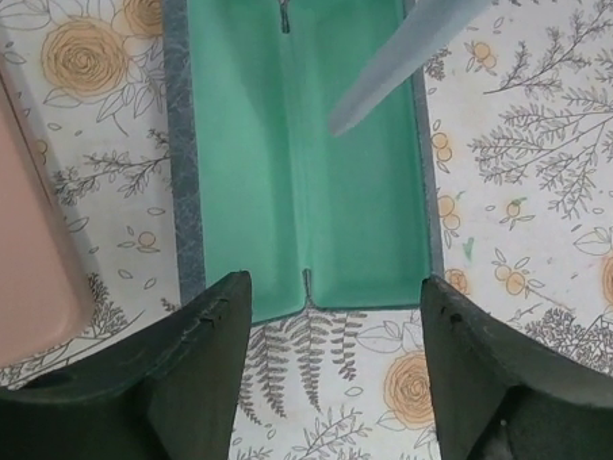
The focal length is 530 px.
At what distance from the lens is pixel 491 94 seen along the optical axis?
29.7 cm

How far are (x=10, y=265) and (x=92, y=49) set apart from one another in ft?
0.366

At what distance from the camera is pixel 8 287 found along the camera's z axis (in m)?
0.220

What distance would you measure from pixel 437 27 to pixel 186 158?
0.413ft

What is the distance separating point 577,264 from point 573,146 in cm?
7.0

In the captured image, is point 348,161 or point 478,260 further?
point 478,260

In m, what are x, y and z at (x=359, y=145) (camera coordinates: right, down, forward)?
(0.026, -0.042, 0.259)

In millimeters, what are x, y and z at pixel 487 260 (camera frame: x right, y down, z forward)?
(102, 17, 291)

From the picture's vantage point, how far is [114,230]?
0.847ft

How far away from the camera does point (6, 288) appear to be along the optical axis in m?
0.220

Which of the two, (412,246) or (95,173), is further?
(95,173)

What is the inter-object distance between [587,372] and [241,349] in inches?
3.48

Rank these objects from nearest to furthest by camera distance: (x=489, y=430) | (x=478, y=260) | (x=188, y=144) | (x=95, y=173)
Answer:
(x=489, y=430)
(x=188, y=144)
(x=95, y=173)
(x=478, y=260)

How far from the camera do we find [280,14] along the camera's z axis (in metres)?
0.266

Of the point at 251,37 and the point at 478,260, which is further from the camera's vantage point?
the point at 478,260

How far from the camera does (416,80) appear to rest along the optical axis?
0.765 feet

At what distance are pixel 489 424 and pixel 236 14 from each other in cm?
21.7

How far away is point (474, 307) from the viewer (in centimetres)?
11.3

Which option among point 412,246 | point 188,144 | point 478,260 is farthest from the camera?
point 478,260

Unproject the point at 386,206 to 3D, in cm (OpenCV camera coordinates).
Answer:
(3.8, -1.1, 24.9)

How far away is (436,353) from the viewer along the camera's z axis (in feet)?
0.410

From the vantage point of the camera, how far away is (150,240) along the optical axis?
26.1 centimetres

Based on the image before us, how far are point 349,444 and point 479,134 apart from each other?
183 mm
